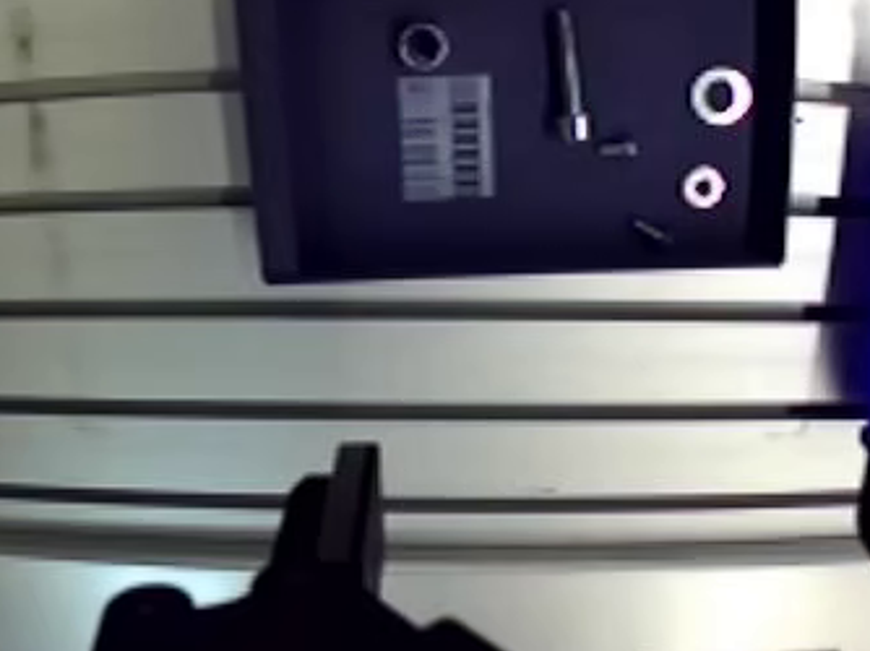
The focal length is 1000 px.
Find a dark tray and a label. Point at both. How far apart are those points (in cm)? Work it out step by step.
Dark tray: at (423, 180), depth ~ 39.8 cm
Label: at (441, 102), depth ~ 38.5 cm
Difference across the image ~ 3.0 cm
Depth difference = 39.8 - 38.5 = 1.3 cm
Total distance = sqrt(difference across the image**2 + depth difference**2) = sqrt(3.0**2 + 1.3**2) = 3.3 cm
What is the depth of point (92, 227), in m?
0.412
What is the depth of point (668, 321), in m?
0.432
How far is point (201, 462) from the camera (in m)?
0.461
